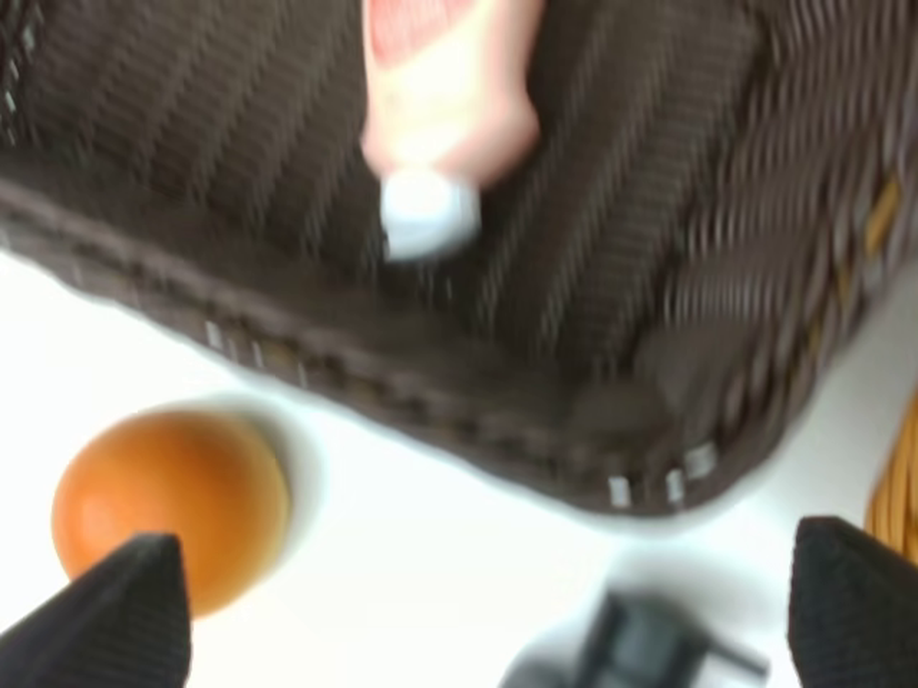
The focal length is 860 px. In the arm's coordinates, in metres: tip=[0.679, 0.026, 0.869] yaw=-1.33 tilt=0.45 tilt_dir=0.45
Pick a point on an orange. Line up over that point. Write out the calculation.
Orange: at (195, 476)
Spot straight below the gripper: (518, 472)
Gap right in the picture ≈ -0.088 m
Gap up in the picture ≈ 0.002 m
Picture right, in the arm's axes = (cos(yaw), sin(yaw)) = (cos(-1.33), sin(-1.33)) = (0.238, -0.971)
Picture up, in the arm's axes = (-sin(yaw), cos(yaw)) = (0.971, 0.238)
Move = gap right × picture right + gap up × picture up = -0.088 × (0.238, -0.971) + 0.002 × (0.971, 0.238) = (-0.019, 0.086) m
Goal = tip + move = (0.679, 0.026) + (-0.019, 0.086) = (0.660, 0.112) m
Length of the move = √((-0.019)² + 0.086²) = 0.088 m
Lined up to begin with (within 0.02 m)? 0.088 ≥ 0.02, so no
